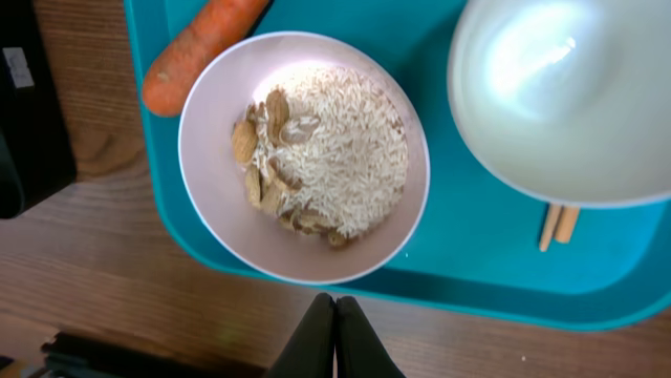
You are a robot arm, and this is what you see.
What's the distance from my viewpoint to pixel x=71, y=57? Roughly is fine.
Close to 9 inches.
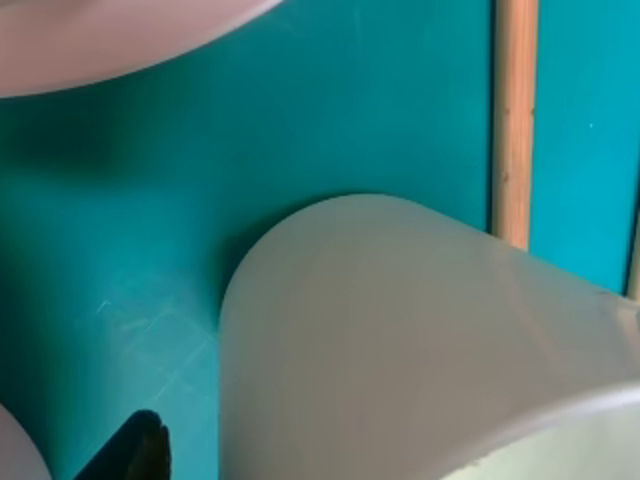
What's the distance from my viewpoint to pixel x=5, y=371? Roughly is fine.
Close to 5 inches.
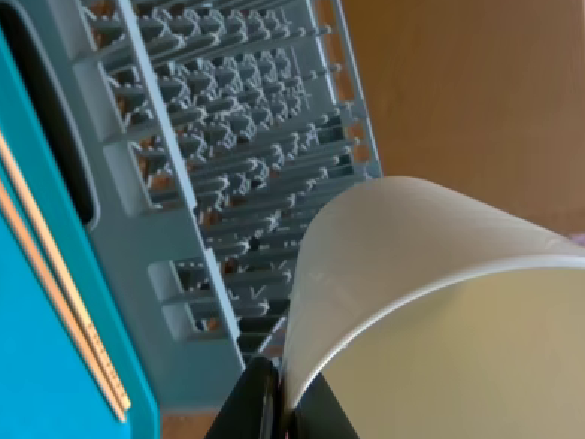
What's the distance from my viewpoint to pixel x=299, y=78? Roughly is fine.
Close to 28 inches.
